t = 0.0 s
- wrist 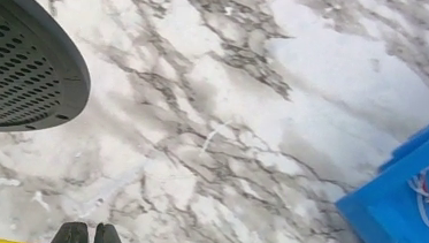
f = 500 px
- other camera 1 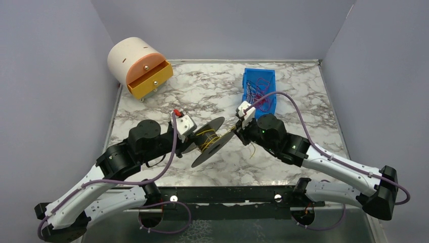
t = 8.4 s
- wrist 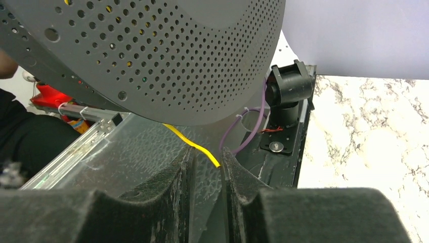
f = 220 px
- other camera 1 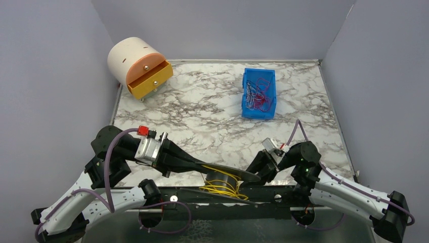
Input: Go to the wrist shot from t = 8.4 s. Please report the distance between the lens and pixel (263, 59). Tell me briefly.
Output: 6.2 inches from the camera.
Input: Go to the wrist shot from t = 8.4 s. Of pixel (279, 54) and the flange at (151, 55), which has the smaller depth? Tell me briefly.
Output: Going with the flange at (151, 55).
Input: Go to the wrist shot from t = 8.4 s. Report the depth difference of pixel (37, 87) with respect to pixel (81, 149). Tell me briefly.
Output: Pixel (37, 87) is 6.8 inches farther back.
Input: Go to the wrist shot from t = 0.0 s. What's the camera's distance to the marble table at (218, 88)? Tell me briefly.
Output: 16.2 inches, roughly.
